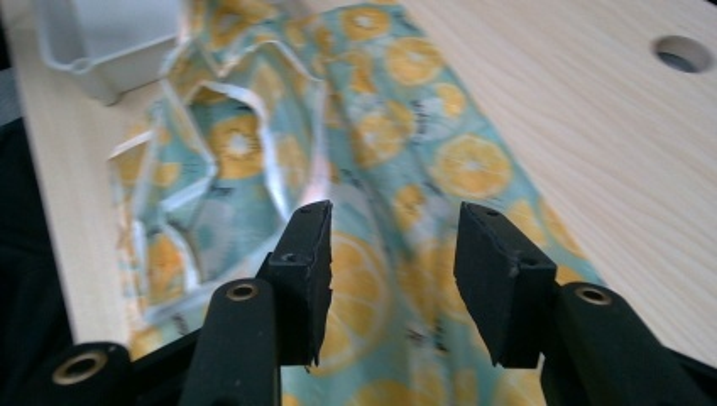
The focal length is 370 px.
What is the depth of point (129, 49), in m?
0.288
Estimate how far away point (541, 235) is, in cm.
22.5
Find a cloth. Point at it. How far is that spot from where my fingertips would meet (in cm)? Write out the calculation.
Where the fingertips would meet: pixel (387, 224), depth ≈ 11.2 cm
Cloth: pixel (315, 109), depth ≈ 23.0 cm
Ahead = object depth - fingertip depth = 23.0 - 11.2 = 11.8 cm
Right of the fingertips ≈ -3.6 cm
Down from the fingertips ≈ -6.5 cm
Straight-line distance = sqrt(ahead^2 + right^2 + down^2) = sqrt(11.8^2 + (-3.6)^2 + (-6.5)^2) = 13.9 cm
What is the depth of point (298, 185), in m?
0.203
